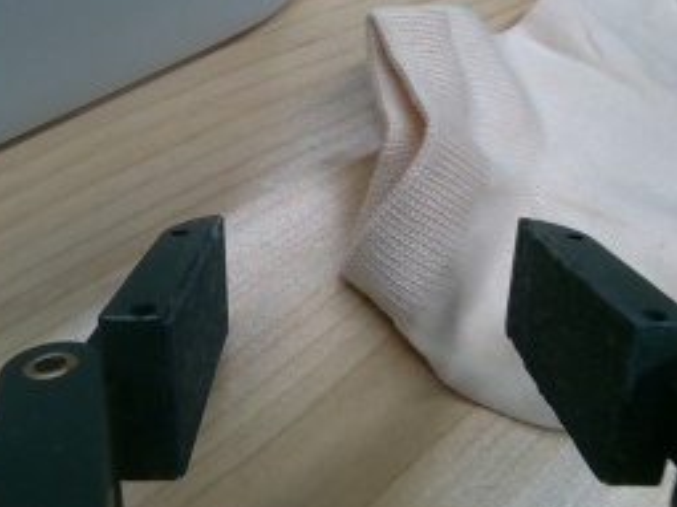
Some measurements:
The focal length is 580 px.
the spot at pixel (256,123) depth = 13.9 centimetres
the spot at pixel (237,83) distance from lens = 14.4 centimetres
depth to the spot at pixel (593,224) = 12.8 centimetres
the spot at pixel (27,269) depth from viewpoint = 11.1 centimetres
the spot at pixel (73,274) z distance from camera = 11.2 centimetres
